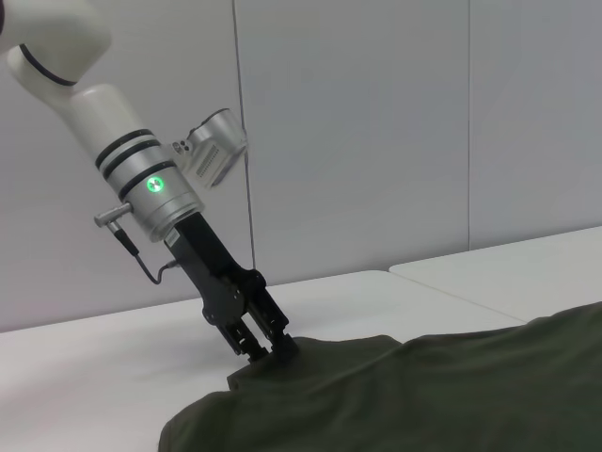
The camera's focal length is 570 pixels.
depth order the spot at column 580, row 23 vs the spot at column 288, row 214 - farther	the spot at column 580, row 23
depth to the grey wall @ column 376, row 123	901 mm
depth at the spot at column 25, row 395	534 mm
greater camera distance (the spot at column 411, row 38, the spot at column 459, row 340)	the spot at column 411, row 38
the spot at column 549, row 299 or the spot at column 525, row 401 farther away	the spot at column 549, row 299
